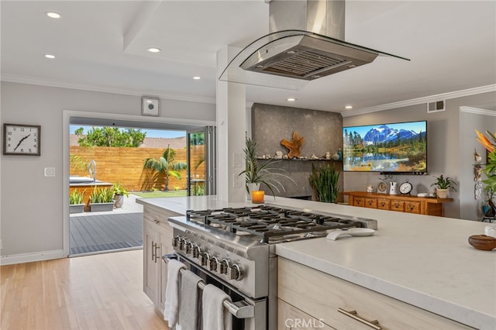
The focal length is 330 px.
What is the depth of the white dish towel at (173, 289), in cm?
171.6
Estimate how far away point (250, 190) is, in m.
2.935
